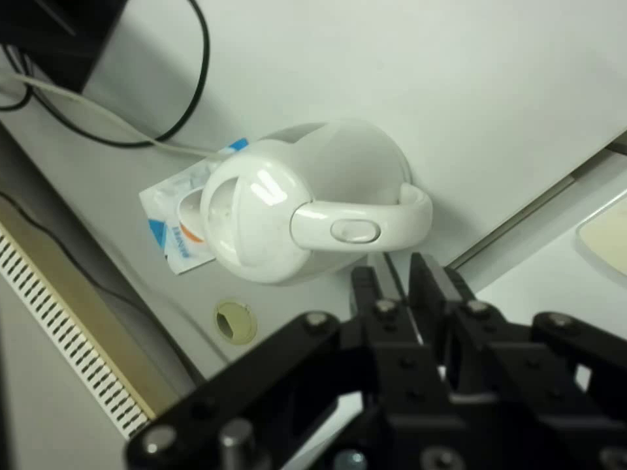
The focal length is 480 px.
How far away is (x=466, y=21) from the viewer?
510mm

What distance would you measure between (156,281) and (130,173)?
0.17m

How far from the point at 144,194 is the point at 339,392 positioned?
671 millimetres

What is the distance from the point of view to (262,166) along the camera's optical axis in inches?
15.24

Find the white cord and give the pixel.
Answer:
(78, 100)

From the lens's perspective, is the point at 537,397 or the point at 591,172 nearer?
the point at 537,397

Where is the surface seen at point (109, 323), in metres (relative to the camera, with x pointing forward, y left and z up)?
(0.655, 0.278, -0.121)

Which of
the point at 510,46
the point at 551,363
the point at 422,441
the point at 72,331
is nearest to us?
the point at 422,441

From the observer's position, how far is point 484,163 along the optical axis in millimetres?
540

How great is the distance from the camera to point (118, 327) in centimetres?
66.1

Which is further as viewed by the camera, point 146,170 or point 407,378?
point 146,170

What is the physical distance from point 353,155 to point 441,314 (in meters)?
0.34

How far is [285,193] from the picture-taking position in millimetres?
380

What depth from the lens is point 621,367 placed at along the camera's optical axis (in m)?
0.11

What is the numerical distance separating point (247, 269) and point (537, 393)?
0.33 meters

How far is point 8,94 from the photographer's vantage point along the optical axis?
768 mm

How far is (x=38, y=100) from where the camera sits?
0.76 m

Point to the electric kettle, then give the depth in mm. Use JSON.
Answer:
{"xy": [304, 186], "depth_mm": 378}

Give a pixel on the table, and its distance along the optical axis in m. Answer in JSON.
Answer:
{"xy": [516, 85], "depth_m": 0.507}

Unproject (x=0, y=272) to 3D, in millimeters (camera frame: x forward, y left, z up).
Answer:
(659, 428, -52)
